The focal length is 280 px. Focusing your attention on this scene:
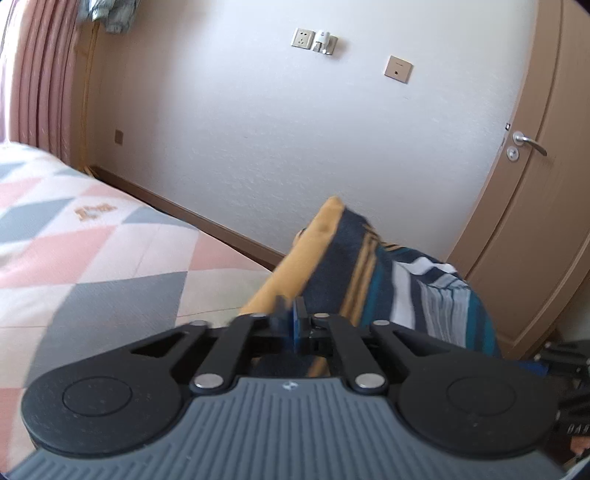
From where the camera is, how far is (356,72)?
93.3cm

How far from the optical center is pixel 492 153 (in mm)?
869

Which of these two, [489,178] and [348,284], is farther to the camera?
[489,178]

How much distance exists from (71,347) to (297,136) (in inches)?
43.22

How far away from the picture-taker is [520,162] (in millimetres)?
744

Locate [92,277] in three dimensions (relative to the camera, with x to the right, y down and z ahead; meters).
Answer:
(-0.223, 0.046, 0.249)

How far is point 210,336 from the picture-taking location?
90 mm

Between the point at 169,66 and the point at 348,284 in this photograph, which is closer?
the point at 348,284

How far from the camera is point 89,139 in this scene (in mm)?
1412

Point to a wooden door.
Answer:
[534,206]

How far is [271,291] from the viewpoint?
180 millimetres

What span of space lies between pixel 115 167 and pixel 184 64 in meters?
0.847

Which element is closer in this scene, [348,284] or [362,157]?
[348,284]

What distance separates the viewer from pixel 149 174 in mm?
1443

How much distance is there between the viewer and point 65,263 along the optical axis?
24.5 cm

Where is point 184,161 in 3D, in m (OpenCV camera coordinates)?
(-0.555, -0.387, 1.334)

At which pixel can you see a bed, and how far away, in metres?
[110,266], 0.276 metres

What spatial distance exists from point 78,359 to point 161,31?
1.561 m

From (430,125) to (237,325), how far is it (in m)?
1.109
